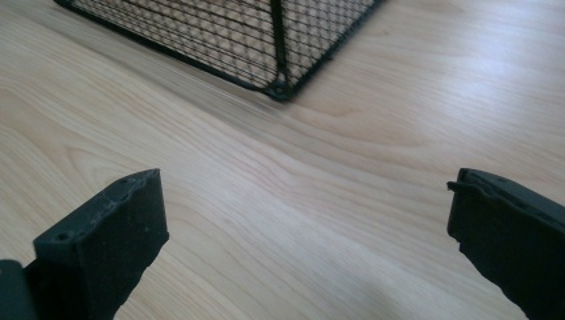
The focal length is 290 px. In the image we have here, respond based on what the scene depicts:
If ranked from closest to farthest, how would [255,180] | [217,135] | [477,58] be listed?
[255,180]
[217,135]
[477,58]

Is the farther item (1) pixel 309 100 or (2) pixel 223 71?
(2) pixel 223 71

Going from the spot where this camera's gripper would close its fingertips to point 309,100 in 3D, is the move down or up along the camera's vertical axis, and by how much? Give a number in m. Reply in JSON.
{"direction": "up", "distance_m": 0.051}

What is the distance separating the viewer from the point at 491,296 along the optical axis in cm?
12.8

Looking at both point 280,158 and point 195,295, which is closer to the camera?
point 195,295

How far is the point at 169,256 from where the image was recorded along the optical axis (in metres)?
0.149

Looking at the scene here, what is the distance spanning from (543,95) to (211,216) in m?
0.227

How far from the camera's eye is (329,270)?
13.9cm

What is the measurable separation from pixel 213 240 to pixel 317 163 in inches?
2.90

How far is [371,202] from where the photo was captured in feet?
0.517

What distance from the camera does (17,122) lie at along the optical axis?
8.46 inches

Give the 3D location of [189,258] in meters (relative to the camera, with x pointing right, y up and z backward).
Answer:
(-0.047, -0.050, -0.148)

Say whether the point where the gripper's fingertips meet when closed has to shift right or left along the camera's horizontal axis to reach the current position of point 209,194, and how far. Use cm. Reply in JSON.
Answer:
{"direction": "left", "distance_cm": 5.0}

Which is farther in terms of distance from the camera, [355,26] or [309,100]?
[355,26]

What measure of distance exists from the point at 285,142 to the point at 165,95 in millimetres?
104

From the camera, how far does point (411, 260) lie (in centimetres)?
13.9

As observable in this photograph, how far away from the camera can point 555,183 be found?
0.510 feet

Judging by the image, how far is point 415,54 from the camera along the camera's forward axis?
0.224m

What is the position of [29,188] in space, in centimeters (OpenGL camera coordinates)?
(-15.8, -1.8, -18.0)

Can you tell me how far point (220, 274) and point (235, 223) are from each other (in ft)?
0.088

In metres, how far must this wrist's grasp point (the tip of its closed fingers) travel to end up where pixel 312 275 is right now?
0.054

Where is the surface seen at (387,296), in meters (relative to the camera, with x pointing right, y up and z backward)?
(0.048, -0.062, -0.131)

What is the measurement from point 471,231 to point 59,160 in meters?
0.230

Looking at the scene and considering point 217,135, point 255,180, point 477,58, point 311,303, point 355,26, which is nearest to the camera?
point 311,303

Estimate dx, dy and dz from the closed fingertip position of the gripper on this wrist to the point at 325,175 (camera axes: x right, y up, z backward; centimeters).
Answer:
(1.7, 0.0, -5.7)

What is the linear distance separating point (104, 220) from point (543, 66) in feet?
0.913

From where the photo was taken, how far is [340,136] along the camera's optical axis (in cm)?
18.4
